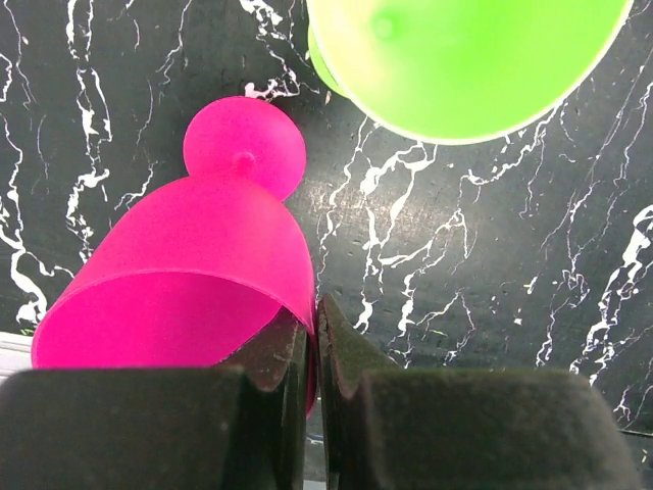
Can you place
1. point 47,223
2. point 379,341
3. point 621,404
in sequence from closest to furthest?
1. point 47,223
2. point 379,341
3. point 621,404

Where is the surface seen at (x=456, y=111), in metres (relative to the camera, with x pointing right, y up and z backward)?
(0.042, 0.041, -0.121)

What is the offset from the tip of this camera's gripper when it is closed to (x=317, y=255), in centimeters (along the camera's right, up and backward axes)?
(0.1, 1.3, -15.6)

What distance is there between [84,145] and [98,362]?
0.633 ft

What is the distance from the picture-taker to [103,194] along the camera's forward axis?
0.922ft

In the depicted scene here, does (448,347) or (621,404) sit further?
(621,404)

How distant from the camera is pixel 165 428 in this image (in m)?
0.031

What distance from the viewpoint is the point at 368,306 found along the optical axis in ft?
1.065

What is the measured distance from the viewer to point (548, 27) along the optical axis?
0.119 m

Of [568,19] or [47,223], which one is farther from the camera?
[47,223]

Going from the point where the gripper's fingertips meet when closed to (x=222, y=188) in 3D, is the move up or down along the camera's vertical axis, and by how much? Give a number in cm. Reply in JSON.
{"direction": "up", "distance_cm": 3.9}

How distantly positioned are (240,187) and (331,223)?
16.1 cm

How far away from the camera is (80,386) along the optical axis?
1.29 inches

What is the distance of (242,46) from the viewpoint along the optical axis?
24.8 cm

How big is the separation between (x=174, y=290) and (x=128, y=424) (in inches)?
5.69

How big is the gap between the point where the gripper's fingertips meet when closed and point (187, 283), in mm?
60

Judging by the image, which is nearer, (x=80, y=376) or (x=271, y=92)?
(x=80, y=376)

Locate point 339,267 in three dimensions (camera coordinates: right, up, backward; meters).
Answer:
(0.016, -0.016, -0.310)

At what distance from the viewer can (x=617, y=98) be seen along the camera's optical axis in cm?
26.8

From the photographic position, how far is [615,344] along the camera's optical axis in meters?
0.349

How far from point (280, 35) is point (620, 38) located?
21.8cm

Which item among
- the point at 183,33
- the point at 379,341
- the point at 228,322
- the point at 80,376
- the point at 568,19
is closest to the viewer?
the point at 80,376

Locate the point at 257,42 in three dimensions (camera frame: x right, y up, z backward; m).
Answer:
(-0.038, 0.128, -0.247)

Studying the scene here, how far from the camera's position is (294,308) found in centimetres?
10.5

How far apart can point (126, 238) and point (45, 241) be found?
23.6 centimetres

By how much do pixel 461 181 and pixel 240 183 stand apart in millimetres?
195

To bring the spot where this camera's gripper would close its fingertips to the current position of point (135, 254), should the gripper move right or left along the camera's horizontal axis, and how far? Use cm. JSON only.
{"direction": "left", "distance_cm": 4.5}
